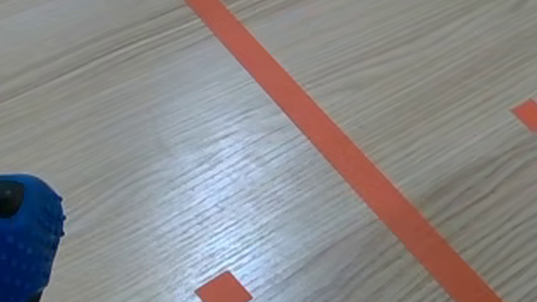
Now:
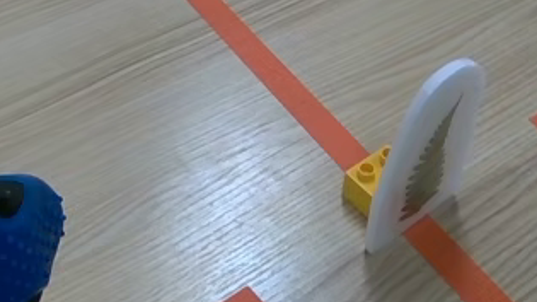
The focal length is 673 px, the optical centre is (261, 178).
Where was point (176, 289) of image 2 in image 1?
[156, 272]
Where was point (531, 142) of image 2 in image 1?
[511, 133]
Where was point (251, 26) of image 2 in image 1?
[237, 14]
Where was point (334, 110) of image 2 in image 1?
[318, 98]
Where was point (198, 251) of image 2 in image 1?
[179, 235]
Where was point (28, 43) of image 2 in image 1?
[12, 27]
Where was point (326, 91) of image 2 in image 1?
[310, 79]
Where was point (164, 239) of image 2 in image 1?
[145, 223]
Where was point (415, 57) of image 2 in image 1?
[399, 47]
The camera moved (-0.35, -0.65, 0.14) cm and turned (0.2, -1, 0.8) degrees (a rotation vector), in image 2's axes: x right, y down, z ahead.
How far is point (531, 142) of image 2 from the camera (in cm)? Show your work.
Match in image 1: (511, 133)
Lens distortion: small
Without the rotation = (511, 133) rotated by (-0.2, 1, -0.8) degrees = (524, 131)
Parallax in y = 131 - 142 = -11 px
Pixels from centre = 131 - 178 = -47 px
Depth = (focal length × move down - pixels from centre × move ahead) / parallax = (673 × (-0.65) - (-47) × 0.14) / (-11) = (-437.45 - (-6.58)) / (-11) = -430.87 / (-11) = 39.2 cm
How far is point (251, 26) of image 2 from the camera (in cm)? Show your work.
Match in image 1: (237, 14)
Lens distortion: small
Without the rotation = (237, 14) rotated by (-0.2, 1, -0.8) degrees = (247, 17)
Parallax in y = 17 - 26 = -9 px, too small to triangulate
Estimated depth ≈ 43.2 cm
